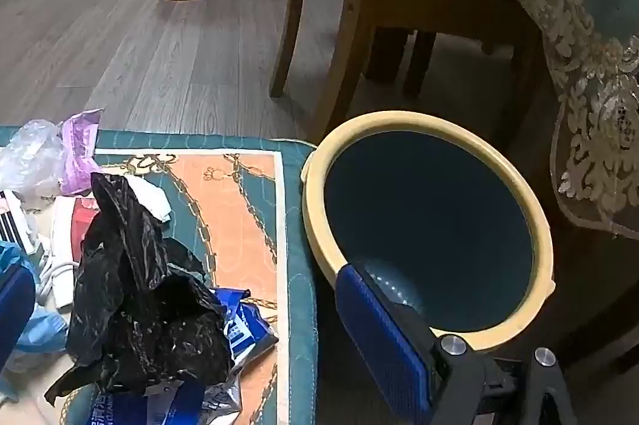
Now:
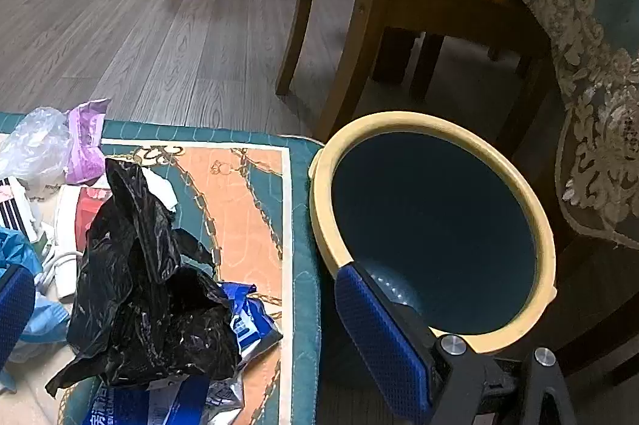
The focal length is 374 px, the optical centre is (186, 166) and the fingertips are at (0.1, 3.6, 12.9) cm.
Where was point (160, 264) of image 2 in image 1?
[148, 274]
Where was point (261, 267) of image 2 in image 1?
[256, 272]
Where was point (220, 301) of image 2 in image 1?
[212, 307]
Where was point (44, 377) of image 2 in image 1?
[43, 386]
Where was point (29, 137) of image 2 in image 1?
[23, 150]
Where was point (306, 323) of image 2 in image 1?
[302, 326]
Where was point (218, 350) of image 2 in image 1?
[210, 356]
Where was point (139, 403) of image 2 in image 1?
[137, 409]
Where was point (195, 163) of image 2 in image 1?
[188, 171]
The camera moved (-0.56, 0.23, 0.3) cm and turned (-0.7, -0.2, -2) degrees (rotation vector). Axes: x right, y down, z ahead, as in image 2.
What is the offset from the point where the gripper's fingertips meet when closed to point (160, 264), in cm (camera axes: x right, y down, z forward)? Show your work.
Same point in image 1: (148, 274)
Lens distortion: too large to triangulate
Depth by eye ~ 13.2 cm
Right of the camera = (x - centre x) * depth / focal length = (160 - 186) * 13.2 / 374 = -0.9 cm
Down from the camera = (y - centre y) * depth / focal length = (264 - 166) * 13.2 / 374 = 3.5 cm
Offset = (right, down, depth) - fingertips = (-0.9, 3.5, 13.2) - (0.1, 3.6, 12.9) = (-1.0, -0.1, 0.3) cm
Would closing now pinch that exact spot? yes
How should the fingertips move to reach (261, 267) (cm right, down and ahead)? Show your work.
Same point in image 1: (256, 272)
Lens distortion: small
With the camera's turn undone = (256, 272) rotated by (0.7, 0.2, 2) degrees = (253, 270)
Shift in x = 253 - 261 = -8 px, too small to triangulate
Depth by eye ~ 26.9 cm
Right of the camera ~ 5.7 cm
Down from the camera ~ 7.6 cm
Offset = (right, down, depth) - fingertips = (5.7, 7.6, 26.9) - (0.1, 3.6, 12.9) = (5.6, 4.0, 14.0) cm
Would closing now pinch that exact spot? no
